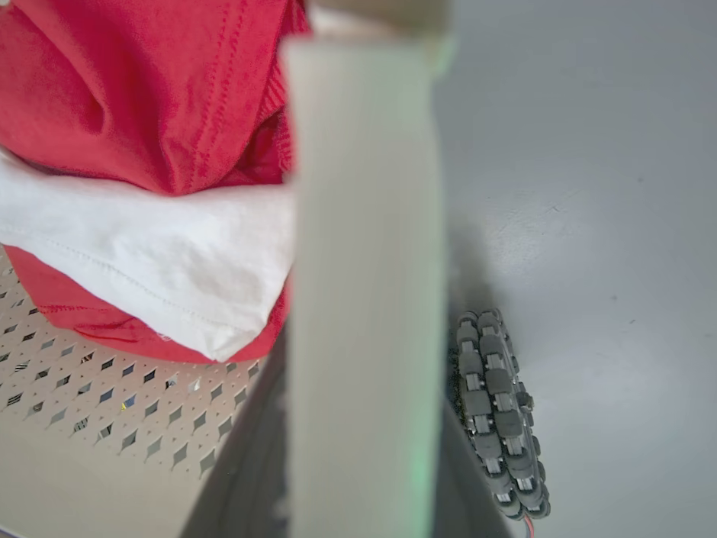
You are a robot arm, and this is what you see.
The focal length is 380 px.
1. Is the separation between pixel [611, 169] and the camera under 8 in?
no
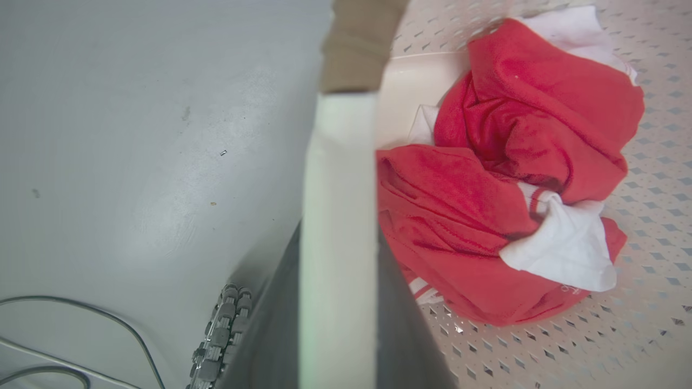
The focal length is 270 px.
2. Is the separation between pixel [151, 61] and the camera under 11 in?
no
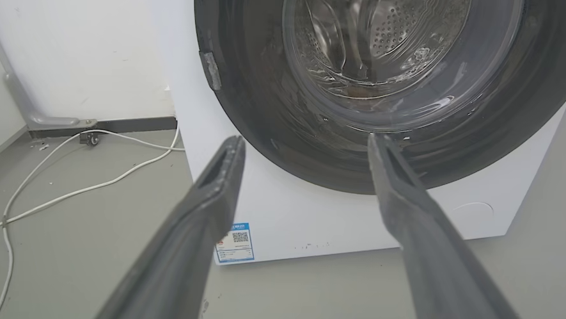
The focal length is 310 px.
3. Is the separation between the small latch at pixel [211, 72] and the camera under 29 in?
yes
